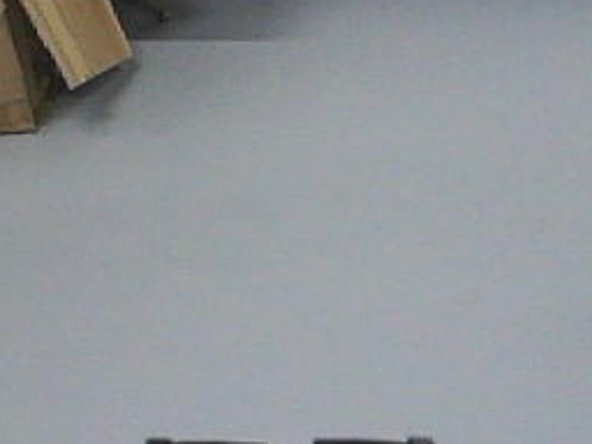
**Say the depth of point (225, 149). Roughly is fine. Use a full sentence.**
The distance from the camera to point (225, 149) is 1.9 m.

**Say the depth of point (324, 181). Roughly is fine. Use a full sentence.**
The distance from the camera to point (324, 181) is 1.8 m.

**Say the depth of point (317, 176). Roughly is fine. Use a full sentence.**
The distance from the camera to point (317, 176) is 1.8 m.

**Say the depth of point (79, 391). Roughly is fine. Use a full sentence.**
The distance from the camera to point (79, 391) is 1.4 m.

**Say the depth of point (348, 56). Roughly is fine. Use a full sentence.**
The distance from the camera to point (348, 56) is 2.1 m.

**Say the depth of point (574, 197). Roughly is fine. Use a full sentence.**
The distance from the camera to point (574, 197) is 1.7 m.

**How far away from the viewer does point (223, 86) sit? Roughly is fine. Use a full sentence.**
From the viewpoint of this photo, point (223, 86) is 2.0 m away.

